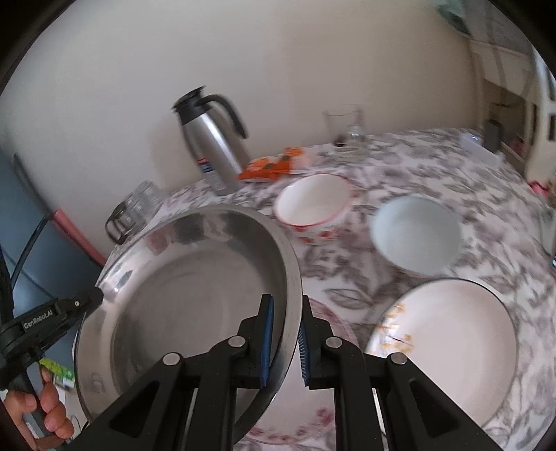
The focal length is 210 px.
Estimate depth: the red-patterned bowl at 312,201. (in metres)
0.349 metres.
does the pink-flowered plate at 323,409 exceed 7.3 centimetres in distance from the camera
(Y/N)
Y.
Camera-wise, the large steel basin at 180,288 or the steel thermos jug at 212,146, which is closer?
The large steel basin.
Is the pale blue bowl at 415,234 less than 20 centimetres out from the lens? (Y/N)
N.
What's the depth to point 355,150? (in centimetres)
40.0 centimetres.
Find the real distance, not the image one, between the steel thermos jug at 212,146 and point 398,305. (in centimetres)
47.0 centimetres.
